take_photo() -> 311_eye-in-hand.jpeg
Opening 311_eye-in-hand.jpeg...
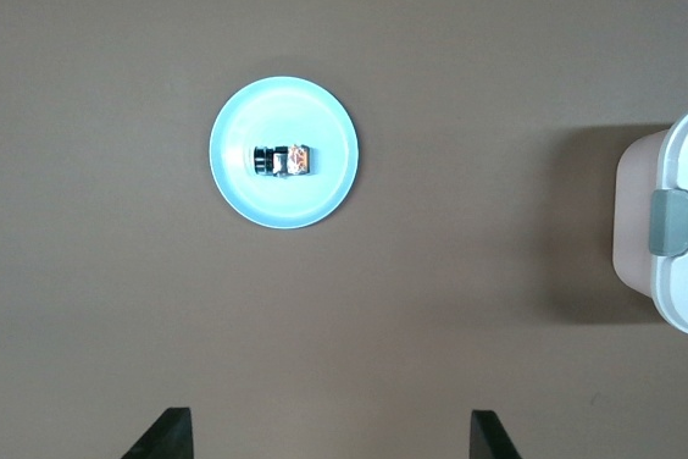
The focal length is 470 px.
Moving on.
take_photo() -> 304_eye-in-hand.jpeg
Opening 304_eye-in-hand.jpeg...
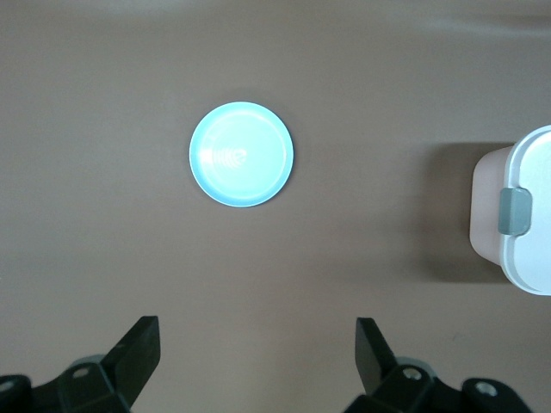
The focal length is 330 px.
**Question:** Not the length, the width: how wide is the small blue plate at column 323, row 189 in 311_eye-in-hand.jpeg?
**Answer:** 18.9 cm

